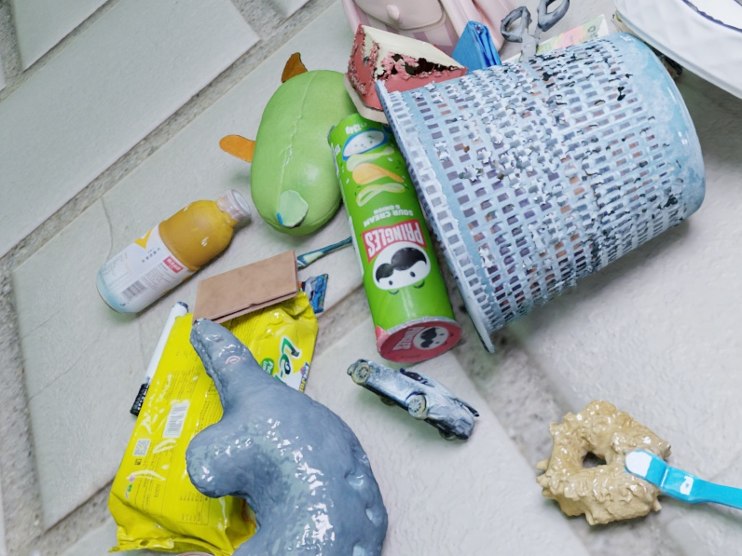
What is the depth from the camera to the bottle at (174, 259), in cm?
95.9
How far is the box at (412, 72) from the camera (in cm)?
80.7
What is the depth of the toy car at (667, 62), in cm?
77.7
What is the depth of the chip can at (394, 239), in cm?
76.4
